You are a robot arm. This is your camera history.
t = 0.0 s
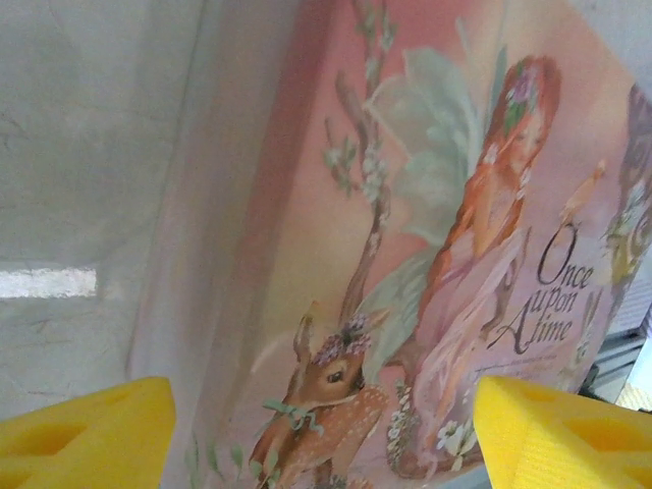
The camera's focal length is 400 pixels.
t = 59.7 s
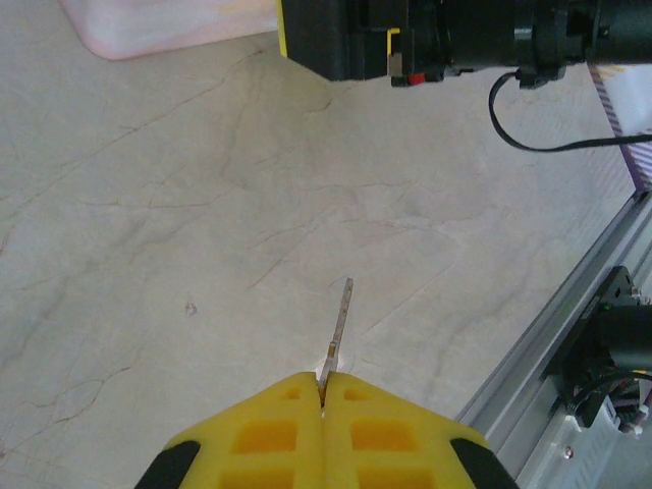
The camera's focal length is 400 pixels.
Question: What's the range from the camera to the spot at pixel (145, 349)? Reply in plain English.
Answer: Along the camera's viewing axis, the spot at pixel (145, 349) is 0.184 m out.

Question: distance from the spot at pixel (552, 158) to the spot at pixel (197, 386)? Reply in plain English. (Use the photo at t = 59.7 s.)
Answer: In the real scene, the spot at pixel (552, 158) and the spot at pixel (197, 386) are separated by 0.419 m, point to point.

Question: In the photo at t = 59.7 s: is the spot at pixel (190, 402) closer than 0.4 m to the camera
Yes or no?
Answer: yes

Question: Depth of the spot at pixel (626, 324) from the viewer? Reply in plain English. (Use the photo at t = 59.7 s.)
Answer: The z-distance from the camera to the spot at pixel (626, 324) is 0.369 m.

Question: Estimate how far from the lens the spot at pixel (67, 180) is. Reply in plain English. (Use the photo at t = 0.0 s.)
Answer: The depth of the spot at pixel (67, 180) is 0.130 m.

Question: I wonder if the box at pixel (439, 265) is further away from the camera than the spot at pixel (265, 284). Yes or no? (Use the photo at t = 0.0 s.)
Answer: yes

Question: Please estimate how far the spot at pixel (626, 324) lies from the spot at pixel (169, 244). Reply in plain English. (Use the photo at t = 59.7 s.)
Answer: From the spot at pixel (626, 324) to the spot at pixel (169, 244) it is 0.405 m.

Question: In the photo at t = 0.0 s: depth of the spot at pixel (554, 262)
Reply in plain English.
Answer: The camera depth at the spot at pixel (554, 262) is 0.159 m.

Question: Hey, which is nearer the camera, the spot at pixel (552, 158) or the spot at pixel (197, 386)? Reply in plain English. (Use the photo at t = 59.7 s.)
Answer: Of the spot at pixel (552, 158) and the spot at pixel (197, 386), nearest the camera position is the spot at pixel (197, 386).

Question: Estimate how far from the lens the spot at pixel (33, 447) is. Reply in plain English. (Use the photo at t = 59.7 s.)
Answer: The spot at pixel (33, 447) lies at roughly 0.157 m from the camera.

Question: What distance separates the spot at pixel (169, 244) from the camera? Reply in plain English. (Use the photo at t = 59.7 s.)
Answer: Along the camera's viewing axis, the spot at pixel (169, 244) is 0.198 m out.

